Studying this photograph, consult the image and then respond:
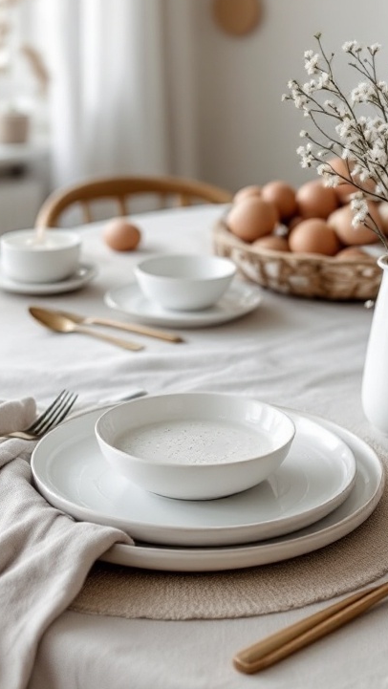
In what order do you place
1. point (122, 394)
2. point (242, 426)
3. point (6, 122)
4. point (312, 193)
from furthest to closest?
point (6, 122) > point (312, 193) > point (122, 394) > point (242, 426)

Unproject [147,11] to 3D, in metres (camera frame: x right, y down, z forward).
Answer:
(-0.14, -1.01, 3.20)

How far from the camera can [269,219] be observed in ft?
5.32

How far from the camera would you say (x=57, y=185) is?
10.3 ft

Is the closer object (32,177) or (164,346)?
(164,346)

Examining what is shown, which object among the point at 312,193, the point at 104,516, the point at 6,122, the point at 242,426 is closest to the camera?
the point at 104,516

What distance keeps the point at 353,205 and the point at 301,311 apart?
1.88 feet

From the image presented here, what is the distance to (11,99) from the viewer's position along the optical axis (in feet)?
10.9

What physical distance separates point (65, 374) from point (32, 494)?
0.40 meters

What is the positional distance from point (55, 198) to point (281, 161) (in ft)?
5.23

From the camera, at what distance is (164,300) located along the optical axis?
1.47m

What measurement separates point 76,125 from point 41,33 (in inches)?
14.5

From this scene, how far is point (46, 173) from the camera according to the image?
3.24 metres

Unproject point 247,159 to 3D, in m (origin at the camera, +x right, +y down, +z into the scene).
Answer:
(0.19, -0.64, 3.66)

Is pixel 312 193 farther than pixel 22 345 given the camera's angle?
Yes

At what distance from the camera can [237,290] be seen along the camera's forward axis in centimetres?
159

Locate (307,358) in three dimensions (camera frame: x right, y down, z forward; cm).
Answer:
(14, 2, 133)

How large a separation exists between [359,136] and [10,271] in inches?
30.8

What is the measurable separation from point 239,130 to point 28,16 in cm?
83

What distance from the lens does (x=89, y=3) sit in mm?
3106

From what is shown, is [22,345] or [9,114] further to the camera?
[9,114]

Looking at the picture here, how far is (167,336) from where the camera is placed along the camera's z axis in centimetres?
140

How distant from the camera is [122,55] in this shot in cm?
319
